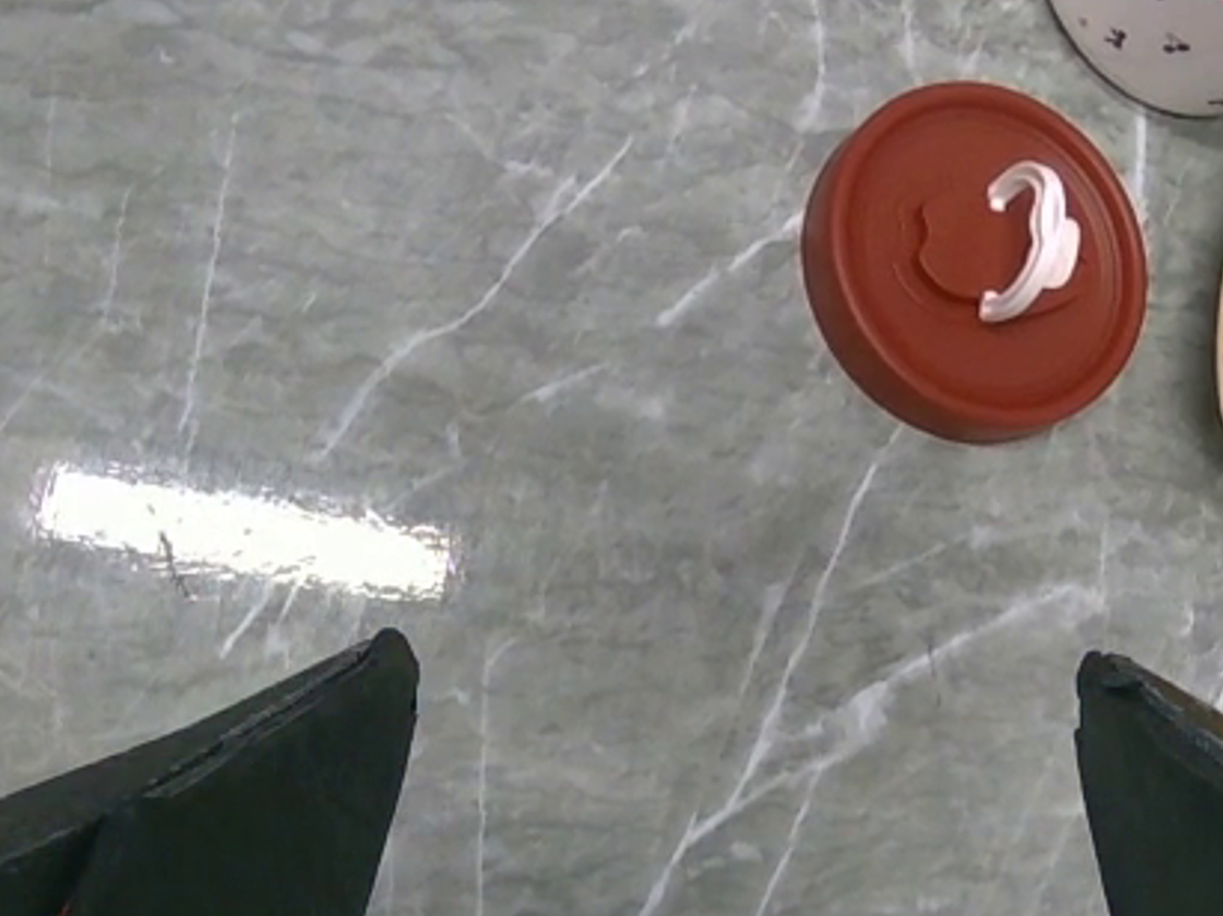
Do you know how wide the red lid at pixel 906,242 is (cm)? Round it. Spell it out.
Answer:
Eleven centimetres
In this picture, how far from the camera is the red lid at pixel 906,242 (cm)? Round it. Spell it out.
Answer:
Thirty-six centimetres
Distance of the white jar from the lens (cm)? Round it. Spell it out.
Answer:
Thirty-six centimetres
